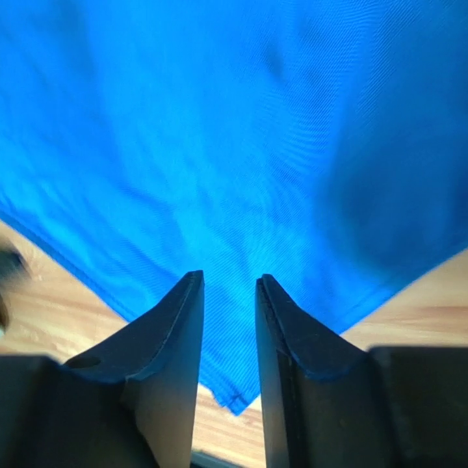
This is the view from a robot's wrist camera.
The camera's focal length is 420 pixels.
The remaining forward travel before the fingers are even with the cloth at (302,140) is 4 cm.
From the hand's current position, the cloth at (302,140) is to the right.
